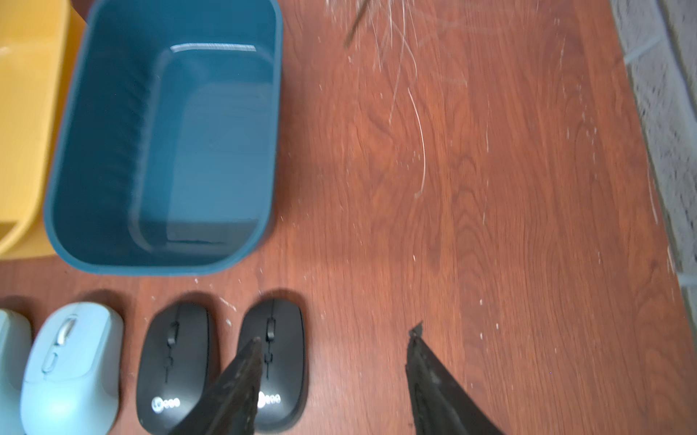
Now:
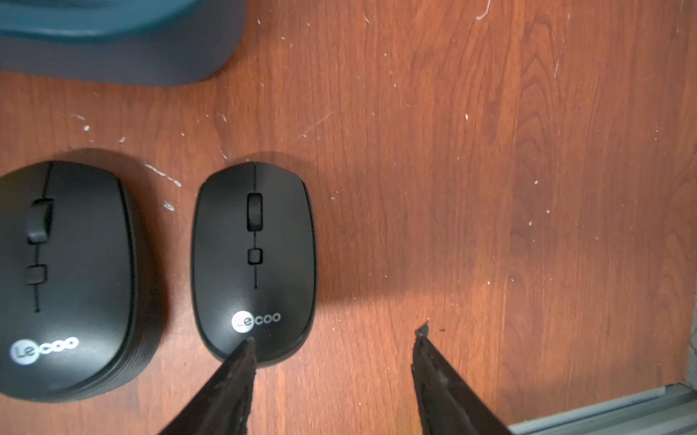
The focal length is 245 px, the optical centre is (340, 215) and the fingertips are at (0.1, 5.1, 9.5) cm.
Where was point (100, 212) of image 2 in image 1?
[197, 328]
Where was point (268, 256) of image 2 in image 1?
[275, 357]
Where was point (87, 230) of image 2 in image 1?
[191, 339]
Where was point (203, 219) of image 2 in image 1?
[244, 334]
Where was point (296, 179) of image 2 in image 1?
[296, 308]
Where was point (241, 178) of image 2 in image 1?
[265, 309]
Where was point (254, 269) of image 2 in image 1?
[267, 365]
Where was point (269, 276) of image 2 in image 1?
[275, 370]
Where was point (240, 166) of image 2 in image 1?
[266, 301]
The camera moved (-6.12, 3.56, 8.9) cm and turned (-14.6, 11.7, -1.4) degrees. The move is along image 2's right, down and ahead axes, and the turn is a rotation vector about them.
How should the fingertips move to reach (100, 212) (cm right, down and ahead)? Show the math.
Match in image 1: (197, 328)
Lens distortion: small, but non-square pixels can throw off triangulation
Depth ≈ 10.1 cm
Right of the camera = (x − centre x) × depth ÷ focal length = (100 − 340) × 10.1 ÷ 245 = -9.9 cm
Down from the camera = (y − centre y) × depth ÷ focal length = (212 − 215) × 10.1 ÷ 245 = -0.1 cm
Offset = (right, down, depth) − fingertips = (-9.9, -0.1, 10.1) − (0.1, 5.1, 9.5) = (-10.0, -5.2, 0.6) cm
Between the fingers? no
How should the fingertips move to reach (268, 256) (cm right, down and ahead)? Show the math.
Match in image 1: (275, 357)
Lens distortion: small
With the camera's turn undone = (275, 357) rotated by (14.6, -11.7, 1.4) degrees = (225, 288)
Parallax in x = 225 − 268 = -43 px
Pixels from centre = 225 − 340 = -115 px
Depth = (focal length × move right − pixels from centre × move ahead) ÷ parallax = (245 × (-6.12) − (-115) × 8.9) ÷ (-43) = (-1499.4 − (-1023.5)) ÷ (-43) = -475.9 ÷ (-43) = 11.1 cm
Right of the camera ≈ -3.3 cm
Down from the camera ≈ 1.7 cm
Offset = (right, down, depth) − fingertips = (-3.3, 1.7, 11.1) − (0.1, 5.1, 9.5) = (-3.4, -3.4, 1.6) cm
Between the fingers? no
